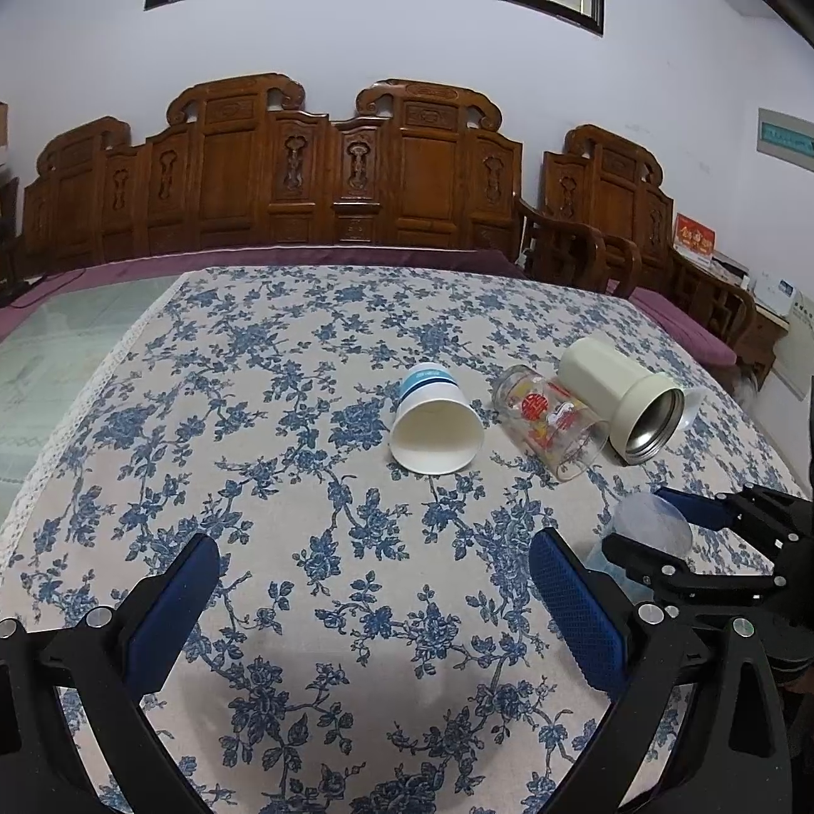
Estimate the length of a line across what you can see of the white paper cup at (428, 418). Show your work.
True size ≈ 6.7 cm
Opposite edges: (397, 412), (483, 430)
Size in pixels = √((483 − 397)² + (430 − 412)²) = 88 px
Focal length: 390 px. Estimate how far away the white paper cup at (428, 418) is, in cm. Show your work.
Distance from the camera = focal length × true size ÷ size in pixels = 390 × 6.7 ÷ 88 = 29.7 cm
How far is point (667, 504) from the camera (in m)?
0.184
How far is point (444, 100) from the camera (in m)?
0.986
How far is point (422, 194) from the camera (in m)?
1.169
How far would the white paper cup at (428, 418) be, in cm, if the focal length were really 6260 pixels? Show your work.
Distance from the camera = focal length × true size ÷ size in pixels = 6260 × 6.7 ÷ 88 = 476.6 cm
